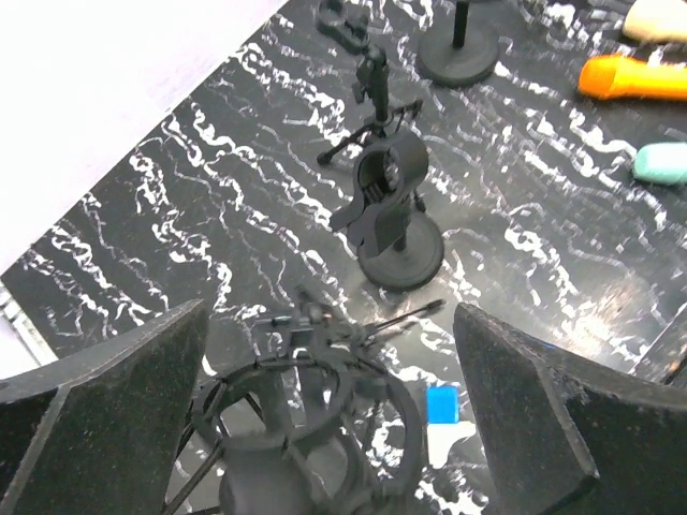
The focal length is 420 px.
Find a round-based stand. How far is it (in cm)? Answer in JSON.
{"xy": [397, 270], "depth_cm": 51.8}
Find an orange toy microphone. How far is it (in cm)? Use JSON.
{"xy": [609, 75], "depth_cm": 51.3}
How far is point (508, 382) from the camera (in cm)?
10.3
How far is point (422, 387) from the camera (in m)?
0.494
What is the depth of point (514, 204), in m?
0.533
